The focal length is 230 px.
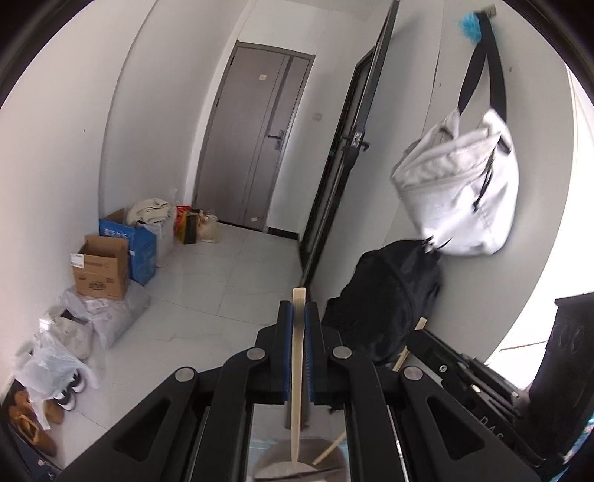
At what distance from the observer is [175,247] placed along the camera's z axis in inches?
63.15

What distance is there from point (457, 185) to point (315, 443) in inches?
13.69

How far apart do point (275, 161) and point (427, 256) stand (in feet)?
6.67

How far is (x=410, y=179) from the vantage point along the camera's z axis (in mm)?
297

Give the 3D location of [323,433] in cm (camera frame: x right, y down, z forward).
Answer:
(10.0, 67.0, 65.4)

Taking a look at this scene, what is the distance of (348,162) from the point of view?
0.80 m

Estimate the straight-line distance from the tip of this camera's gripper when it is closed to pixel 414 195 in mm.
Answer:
278

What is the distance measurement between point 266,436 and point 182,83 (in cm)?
214.1

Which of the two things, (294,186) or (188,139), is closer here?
(188,139)

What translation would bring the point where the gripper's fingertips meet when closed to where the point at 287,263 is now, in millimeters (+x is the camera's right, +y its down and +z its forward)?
(-78, 51, 1801)

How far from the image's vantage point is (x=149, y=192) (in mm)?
1390

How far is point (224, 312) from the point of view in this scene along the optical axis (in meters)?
1.17

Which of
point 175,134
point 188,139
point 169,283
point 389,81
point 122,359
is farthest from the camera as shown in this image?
point 188,139

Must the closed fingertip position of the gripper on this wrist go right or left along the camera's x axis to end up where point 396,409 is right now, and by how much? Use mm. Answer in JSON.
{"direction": "right", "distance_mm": 35}

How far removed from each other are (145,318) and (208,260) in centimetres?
74.6

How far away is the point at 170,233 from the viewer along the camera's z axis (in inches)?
52.13

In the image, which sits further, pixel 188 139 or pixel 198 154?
pixel 198 154

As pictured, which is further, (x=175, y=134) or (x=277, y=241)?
(x=277, y=241)

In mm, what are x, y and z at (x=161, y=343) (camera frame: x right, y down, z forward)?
(-596, 400, 826)

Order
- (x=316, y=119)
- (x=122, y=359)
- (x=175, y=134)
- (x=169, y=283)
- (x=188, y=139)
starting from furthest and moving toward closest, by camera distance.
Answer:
1. (x=316, y=119)
2. (x=188, y=139)
3. (x=175, y=134)
4. (x=169, y=283)
5. (x=122, y=359)

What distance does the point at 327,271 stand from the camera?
1.27m

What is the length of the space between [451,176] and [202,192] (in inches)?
95.28

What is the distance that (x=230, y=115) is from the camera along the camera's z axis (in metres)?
1.93

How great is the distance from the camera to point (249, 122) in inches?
78.10

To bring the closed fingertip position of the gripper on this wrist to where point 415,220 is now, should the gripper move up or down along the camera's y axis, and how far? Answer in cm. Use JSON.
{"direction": "up", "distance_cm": 8.9}

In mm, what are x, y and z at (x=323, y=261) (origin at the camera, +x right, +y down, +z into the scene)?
(163, 47, 1352)

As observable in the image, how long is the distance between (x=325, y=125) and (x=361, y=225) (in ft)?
5.12
